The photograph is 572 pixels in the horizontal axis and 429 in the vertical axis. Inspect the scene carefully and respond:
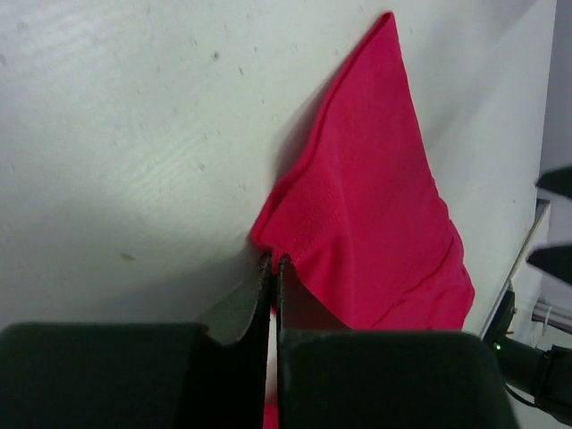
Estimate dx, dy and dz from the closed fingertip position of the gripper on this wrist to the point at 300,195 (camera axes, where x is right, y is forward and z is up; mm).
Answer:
(12, 2, 34)

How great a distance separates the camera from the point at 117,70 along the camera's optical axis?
0.093 m

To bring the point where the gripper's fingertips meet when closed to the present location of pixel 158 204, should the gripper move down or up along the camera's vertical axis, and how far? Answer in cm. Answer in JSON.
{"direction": "up", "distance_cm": 2.9}

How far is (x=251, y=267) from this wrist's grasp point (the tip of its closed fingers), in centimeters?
1.0

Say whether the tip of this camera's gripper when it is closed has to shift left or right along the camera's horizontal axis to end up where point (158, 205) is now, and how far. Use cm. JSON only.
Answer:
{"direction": "left", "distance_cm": 3.4}

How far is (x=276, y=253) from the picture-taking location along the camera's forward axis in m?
0.148

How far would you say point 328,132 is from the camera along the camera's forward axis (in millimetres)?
156

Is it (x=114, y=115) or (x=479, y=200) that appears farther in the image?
(x=479, y=200)

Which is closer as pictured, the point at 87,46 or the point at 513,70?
the point at 87,46

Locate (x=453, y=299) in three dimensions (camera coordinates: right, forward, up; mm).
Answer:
(159, 340, -81)

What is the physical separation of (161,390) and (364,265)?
189mm

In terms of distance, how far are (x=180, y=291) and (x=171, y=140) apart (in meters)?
0.052

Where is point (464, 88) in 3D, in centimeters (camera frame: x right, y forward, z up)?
(13.2, 26.3, 9.9)

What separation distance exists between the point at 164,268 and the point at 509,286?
1.927 ft

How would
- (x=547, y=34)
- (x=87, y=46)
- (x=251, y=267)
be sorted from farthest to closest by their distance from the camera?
(x=547, y=34), (x=251, y=267), (x=87, y=46)

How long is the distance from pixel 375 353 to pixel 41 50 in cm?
9.8

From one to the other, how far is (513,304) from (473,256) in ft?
0.841

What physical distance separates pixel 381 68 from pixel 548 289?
80.6cm

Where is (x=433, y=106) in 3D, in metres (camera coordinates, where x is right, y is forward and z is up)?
(0.095, 0.232, 0.074)

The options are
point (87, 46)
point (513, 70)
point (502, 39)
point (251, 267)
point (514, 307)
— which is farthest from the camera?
point (514, 307)

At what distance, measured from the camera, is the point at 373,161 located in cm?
19.3

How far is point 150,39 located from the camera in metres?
0.098

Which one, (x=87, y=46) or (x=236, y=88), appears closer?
(x=87, y=46)

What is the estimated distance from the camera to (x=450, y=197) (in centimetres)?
29.0

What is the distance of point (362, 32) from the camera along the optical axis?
0.163 meters

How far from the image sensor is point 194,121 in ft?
0.369

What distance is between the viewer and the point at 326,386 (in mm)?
29
